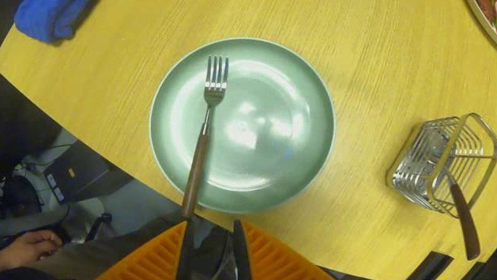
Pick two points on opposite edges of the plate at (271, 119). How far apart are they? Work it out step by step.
Physical size ≈ 20.8 cm
Edges: (149, 125), (334, 125)
Size in pixels = 334 - 149 = 185 px
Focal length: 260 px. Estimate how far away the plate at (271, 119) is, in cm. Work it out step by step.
Distance = focal length · physical size / size in pixels = 260 · 20.8 / 185 = 29.2 cm
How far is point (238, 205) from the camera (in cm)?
26.8
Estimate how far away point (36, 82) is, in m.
0.395
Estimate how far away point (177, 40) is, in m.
0.336
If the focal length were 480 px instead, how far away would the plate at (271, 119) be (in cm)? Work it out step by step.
Distance = focal length · physical size / size in pixels = 480 · 20.8 / 185 = 54.0 cm
